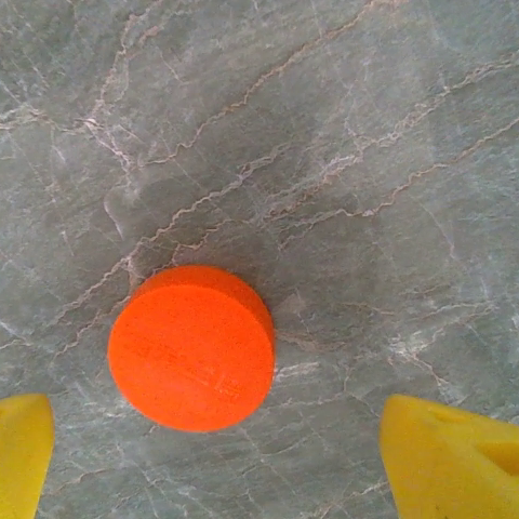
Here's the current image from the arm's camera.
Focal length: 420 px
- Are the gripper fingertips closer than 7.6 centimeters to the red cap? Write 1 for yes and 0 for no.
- 1
